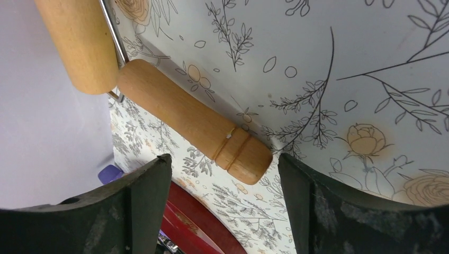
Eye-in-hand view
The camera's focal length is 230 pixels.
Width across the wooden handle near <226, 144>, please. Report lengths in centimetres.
It's about 2.5 cm across.
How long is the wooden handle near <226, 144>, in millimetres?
115 mm or so.
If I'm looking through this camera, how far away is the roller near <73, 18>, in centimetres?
14.0 cm or so.
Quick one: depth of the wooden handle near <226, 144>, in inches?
I'd say 5.5 in.
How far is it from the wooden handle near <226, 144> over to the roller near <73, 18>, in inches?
Roughly 4.8 in.
